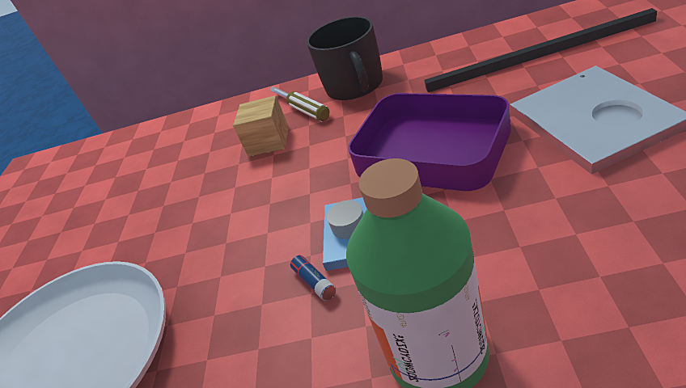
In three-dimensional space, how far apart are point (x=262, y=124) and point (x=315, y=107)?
Around 0.071m.

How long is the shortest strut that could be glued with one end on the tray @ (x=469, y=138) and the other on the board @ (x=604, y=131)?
Around 0.012m.

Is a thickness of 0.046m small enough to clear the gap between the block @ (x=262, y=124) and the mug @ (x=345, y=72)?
Yes.

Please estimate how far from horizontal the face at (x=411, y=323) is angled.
Around 90°.

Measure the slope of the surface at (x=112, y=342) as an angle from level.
Around 0°.

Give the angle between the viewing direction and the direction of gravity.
Around 51°.

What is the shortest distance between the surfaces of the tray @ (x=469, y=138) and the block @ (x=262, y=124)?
Around 0.102m.

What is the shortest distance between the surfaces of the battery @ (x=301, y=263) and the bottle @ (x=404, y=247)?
Around 0.062m.

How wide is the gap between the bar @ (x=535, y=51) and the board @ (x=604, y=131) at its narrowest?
Around 0.067m.

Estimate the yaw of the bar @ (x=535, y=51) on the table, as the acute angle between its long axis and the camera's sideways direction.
Around 8°.

